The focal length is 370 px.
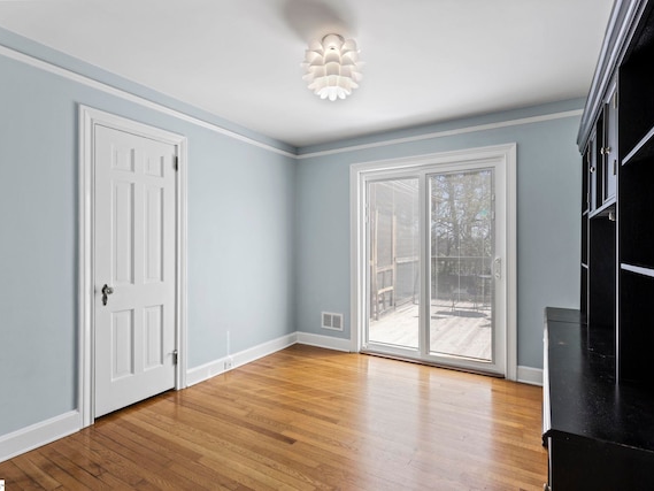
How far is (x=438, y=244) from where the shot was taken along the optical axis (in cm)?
394

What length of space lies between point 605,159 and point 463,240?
198cm

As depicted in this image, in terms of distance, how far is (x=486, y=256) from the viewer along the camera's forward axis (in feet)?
12.1

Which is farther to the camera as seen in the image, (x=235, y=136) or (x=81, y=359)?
(x=235, y=136)

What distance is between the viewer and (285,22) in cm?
212

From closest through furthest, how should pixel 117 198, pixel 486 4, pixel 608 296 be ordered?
pixel 486 4
pixel 608 296
pixel 117 198

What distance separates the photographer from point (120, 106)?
9.50 feet

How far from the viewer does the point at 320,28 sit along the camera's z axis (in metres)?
2.16

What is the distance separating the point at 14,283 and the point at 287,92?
2315 millimetres

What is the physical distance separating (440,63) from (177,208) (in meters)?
2.44

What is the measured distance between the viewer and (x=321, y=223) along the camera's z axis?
4.65 metres

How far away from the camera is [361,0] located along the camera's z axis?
75.9 inches

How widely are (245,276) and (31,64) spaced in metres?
2.44

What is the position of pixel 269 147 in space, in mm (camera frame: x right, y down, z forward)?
(-666, -1139, 4388)

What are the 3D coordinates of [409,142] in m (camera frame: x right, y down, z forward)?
(0.90, -1.12, 4.02)

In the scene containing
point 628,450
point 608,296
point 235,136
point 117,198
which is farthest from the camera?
point 235,136

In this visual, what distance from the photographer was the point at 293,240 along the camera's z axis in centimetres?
485

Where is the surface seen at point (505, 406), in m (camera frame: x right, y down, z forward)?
(1.41, 1.27, 2.90)

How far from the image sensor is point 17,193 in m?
2.35

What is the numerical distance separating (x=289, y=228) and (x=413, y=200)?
1.60 meters

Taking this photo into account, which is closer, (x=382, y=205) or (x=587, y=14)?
(x=587, y=14)

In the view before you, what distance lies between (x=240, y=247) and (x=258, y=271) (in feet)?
1.27

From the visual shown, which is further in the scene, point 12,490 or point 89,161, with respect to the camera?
point 89,161
